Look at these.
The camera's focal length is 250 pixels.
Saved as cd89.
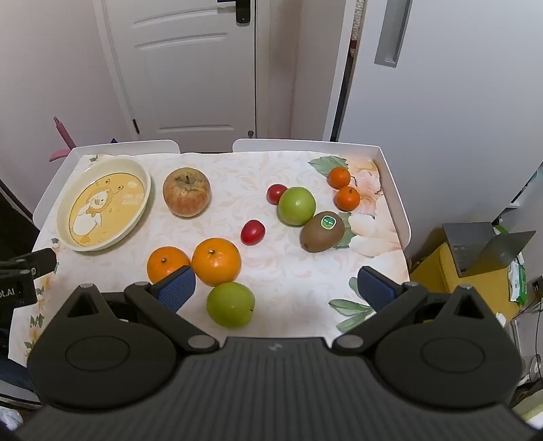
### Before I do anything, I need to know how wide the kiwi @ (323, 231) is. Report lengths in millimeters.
66 millimetres

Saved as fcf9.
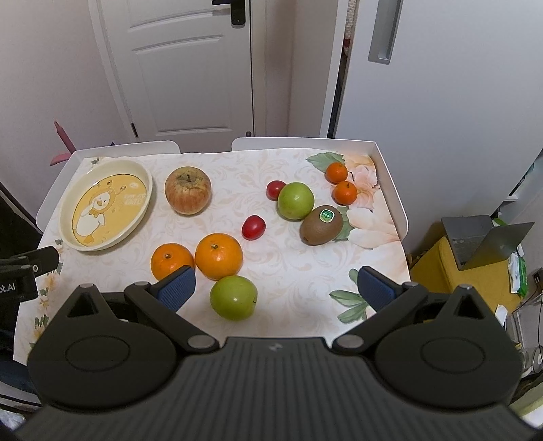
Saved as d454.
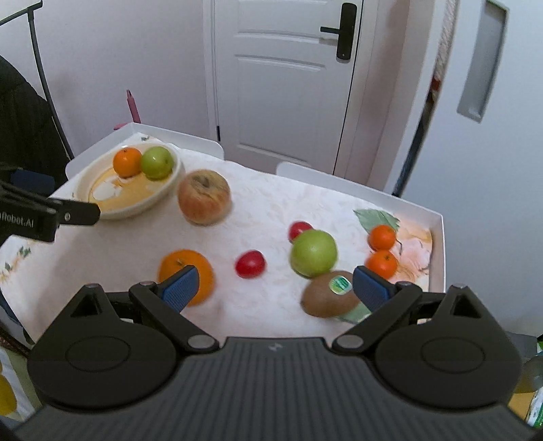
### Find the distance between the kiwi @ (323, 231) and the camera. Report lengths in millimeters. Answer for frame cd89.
328 millimetres

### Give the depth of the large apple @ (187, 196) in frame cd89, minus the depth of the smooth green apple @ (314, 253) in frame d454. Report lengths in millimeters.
65 millimetres

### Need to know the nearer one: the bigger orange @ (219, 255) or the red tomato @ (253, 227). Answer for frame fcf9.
the bigger orange

